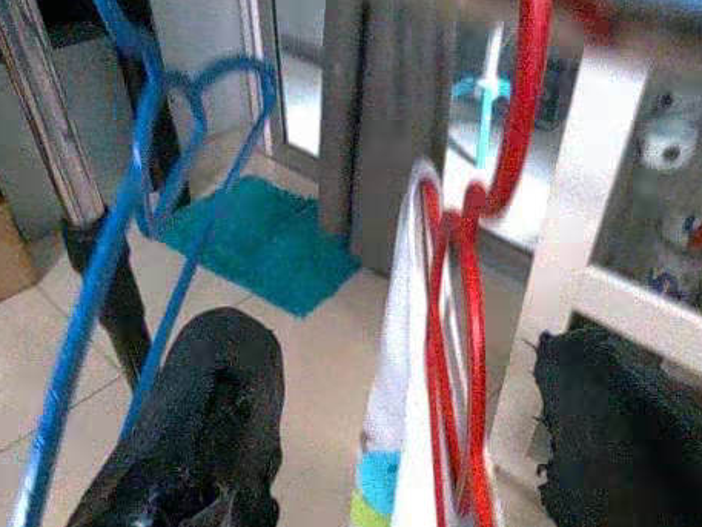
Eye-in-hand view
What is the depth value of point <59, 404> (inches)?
roughly 6.0 in

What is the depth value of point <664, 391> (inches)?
roughly 3.0 in

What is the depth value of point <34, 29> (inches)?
roughly 10.7 in

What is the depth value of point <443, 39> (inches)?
roughly 37.3 in

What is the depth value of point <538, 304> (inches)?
roughly 29.2 in

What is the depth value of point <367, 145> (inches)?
roughly 44.6 in

